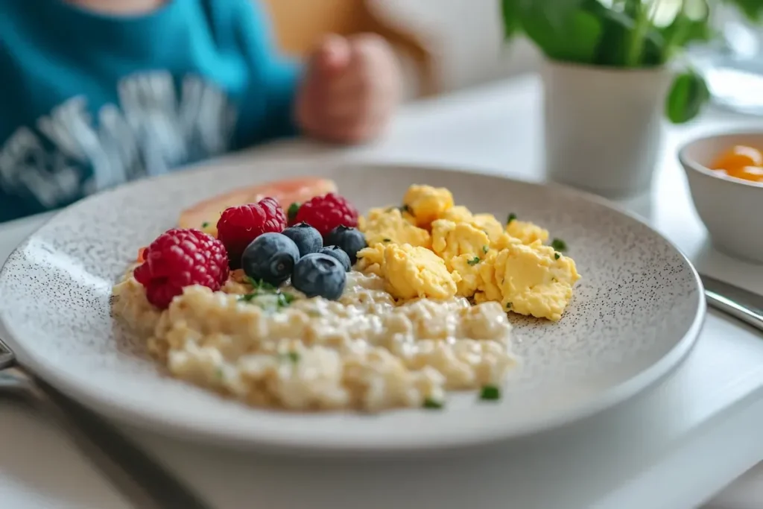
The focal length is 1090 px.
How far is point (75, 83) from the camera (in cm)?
45.9
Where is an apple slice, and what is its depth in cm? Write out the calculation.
Position in the image: (252, 195)
Opposite edges: (178, 220), (331, 180)
Size in pixels = sqrt((331 - 178)^2 + (220 - 180)^2) = 158 px
True size ≈ 5.2 cm
Distance from the camera = focal length * true size / size in pixels = 1090 * 5.2 / 158 = 35.9 cm
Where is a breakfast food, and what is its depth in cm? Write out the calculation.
Position in the image: (345, 299)
Opposite edges: (116, 311), (574, 285)
Size in pixels = sqrt((574 - 116)^2 + (311 - 285)^2) = 459 px
True size ≈ 12.0 cm
Distance from the camera = focal length * true size / size in pixels = 1090 * 12.0 / 459 = 28.5 cm
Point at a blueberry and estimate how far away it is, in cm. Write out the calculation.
Position in the image: (270, 258)
Opposite edges: (242, 267), (298, 248)
Size in pixels = sqrt((298 - 242)^2 + (267 - 248)^2) = 59 px
True size ≈ 1.6 cm
Distance from the camera = focal length * true size / size in pixels = 1090 * 1.6 / 59 = 29.6 cm
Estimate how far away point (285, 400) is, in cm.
24.8
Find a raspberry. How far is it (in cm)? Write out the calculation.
Position in the image: (181, 264)
Opposite edges: (136, 280), (224, 250)
Size in pixels = sqrt((224 - 136)^2 + (280 - 250)^2) = 93 px
True size ≈ 2.4 cm
Distance from the camera = focal length * true size / size in pixels = 1090 * 2.4 / 93 = 28.1 cm
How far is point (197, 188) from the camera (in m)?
0.377
